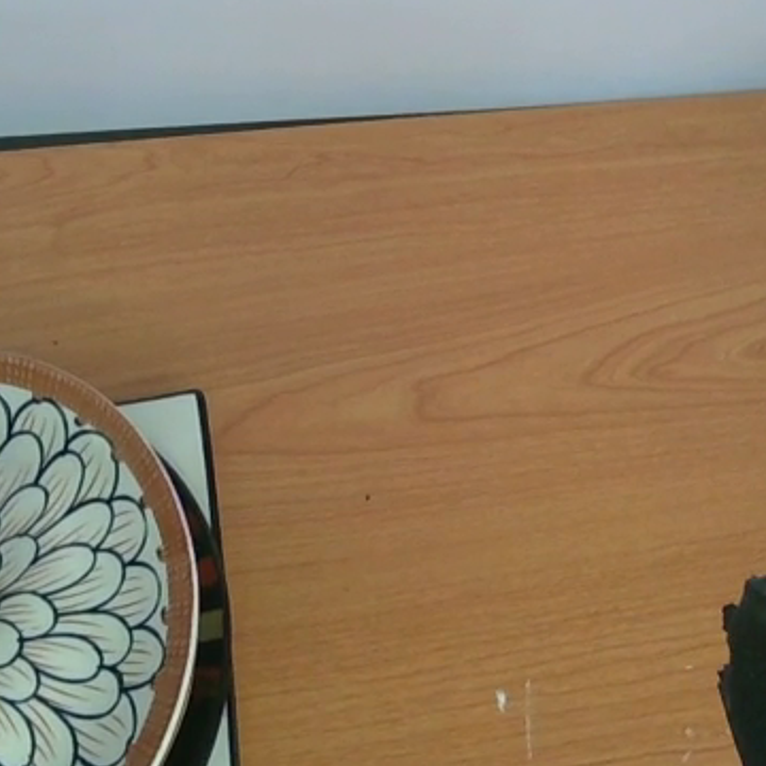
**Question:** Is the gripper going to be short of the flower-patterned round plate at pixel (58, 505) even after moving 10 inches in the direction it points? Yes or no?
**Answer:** No

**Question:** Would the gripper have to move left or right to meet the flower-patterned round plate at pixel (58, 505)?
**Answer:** Left

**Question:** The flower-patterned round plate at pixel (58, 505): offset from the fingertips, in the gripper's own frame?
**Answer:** 4.1 inches to the left / 5.0 inches down / 7.6 inches forward

